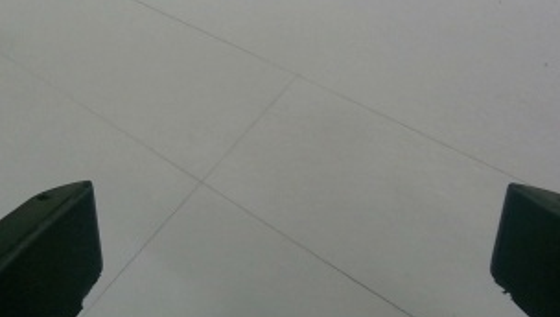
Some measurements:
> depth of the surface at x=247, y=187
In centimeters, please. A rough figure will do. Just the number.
21
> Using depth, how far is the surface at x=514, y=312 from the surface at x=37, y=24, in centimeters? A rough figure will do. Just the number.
34
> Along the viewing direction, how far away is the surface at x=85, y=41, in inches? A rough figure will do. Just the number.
11
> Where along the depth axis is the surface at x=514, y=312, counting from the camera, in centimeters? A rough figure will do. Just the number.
17
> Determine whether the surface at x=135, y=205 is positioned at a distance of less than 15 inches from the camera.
Yes.
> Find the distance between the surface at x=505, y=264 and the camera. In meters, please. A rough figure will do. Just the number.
0.09
